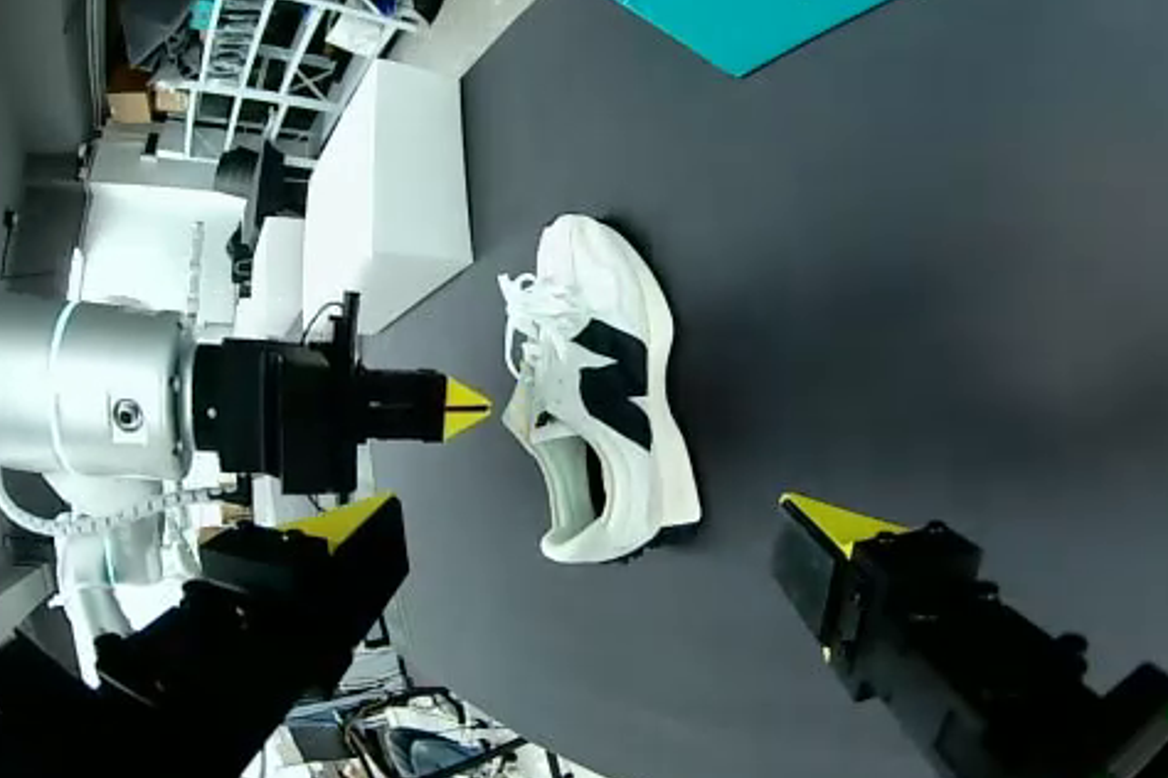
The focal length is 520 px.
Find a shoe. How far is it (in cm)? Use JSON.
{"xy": [590, 318], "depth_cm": 40.4}
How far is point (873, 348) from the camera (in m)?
0.296
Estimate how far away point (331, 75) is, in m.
3.730
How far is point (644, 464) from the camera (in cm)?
36.1
